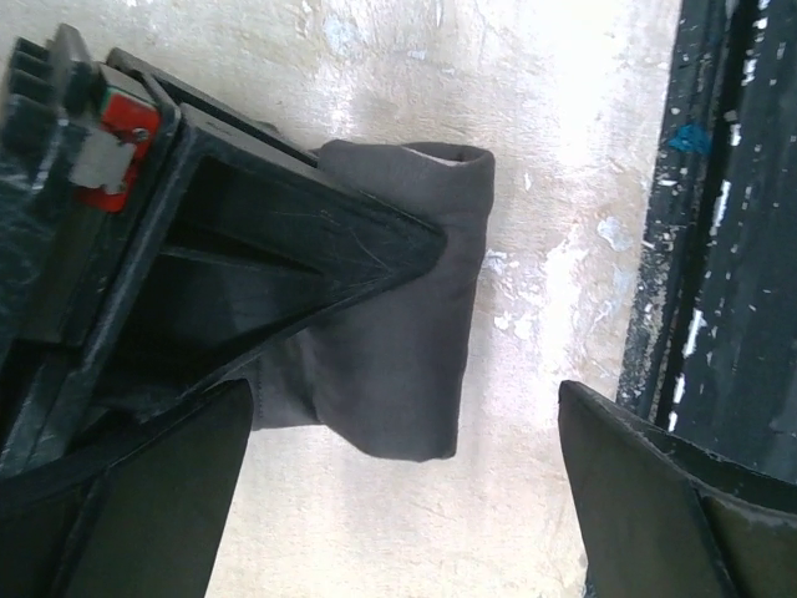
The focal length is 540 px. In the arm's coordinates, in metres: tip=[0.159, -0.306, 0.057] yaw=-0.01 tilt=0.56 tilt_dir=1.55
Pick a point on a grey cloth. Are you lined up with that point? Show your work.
Grey cloth: pixel (361, 376)
Where the gripper would land: (404, 367)
Offset right in the picture: about -0.013 m
Offset up in the picture: about -0.004 m
Picture right, in the arm's axes = (cos(yaw), sin(yaw)) = (cos(-0.01), sin(-0.01)) = (1.000, -0.010)
Picture up, in the arm's axes = (-sin(yaw), cos(yaw)) = (0.010, 1.000)
Move = offset right * picture right + offset up * picture up = -0.013 * (1.000, -0.010) + (-0.004) * (0.010, 1.000) = (-0.013, -0.004) m
Target = tip + move = (0.159, -0.306) + (-0.013, -0.004) = (0.146, -0.310) m
Distance to move = sqrt((-0.013)^2 + (-0.004)^2) = 0.014 m
Lined up (within 0.02 m)? 0.014 < 0.02, so yes
